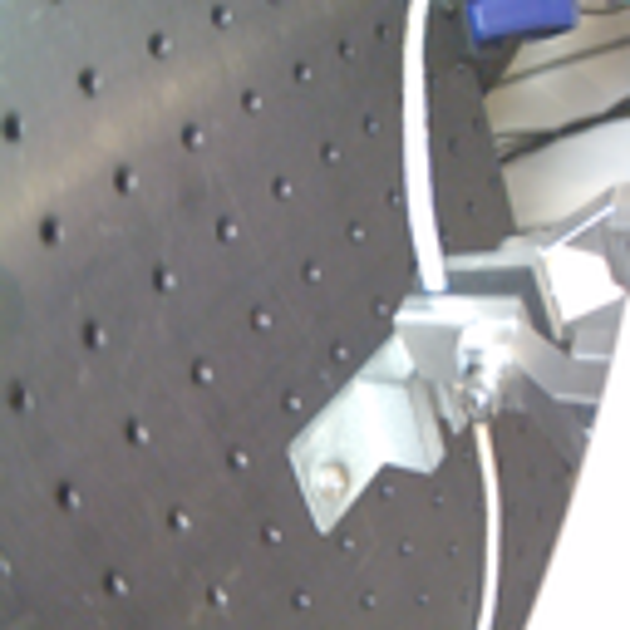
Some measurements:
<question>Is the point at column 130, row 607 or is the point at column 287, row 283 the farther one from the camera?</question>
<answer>The point at column 287, row 283.</answer>
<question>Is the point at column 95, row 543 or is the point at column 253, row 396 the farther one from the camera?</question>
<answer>The point at column 253, row 396.</answer>
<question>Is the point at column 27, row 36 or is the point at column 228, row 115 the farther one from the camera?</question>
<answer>The point at column 228, row 115.</answer>
